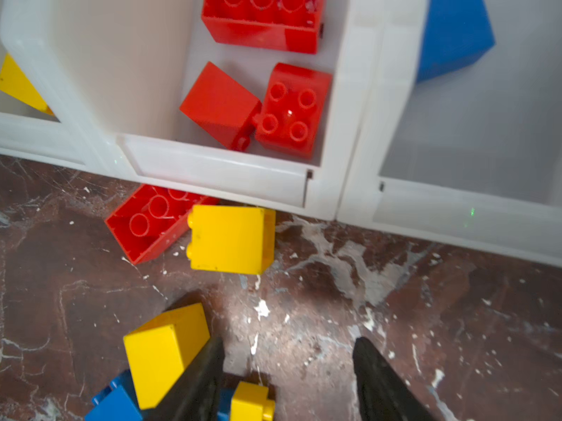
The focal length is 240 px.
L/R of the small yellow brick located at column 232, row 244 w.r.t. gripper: Left.
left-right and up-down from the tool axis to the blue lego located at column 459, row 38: Right: 85 mm; up: 107 mm.
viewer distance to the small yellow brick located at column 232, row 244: 122 mm.
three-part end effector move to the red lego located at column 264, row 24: Left: 13 mm; up: 115 mm; forward: 90 mm.
